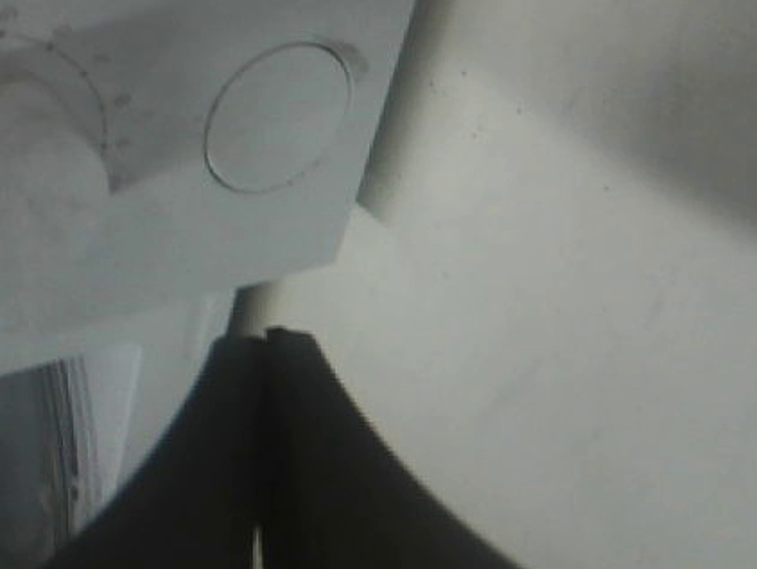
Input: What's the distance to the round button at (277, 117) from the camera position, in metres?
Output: 0.18 metres
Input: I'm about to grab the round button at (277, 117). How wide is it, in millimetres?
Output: 35 millimetres
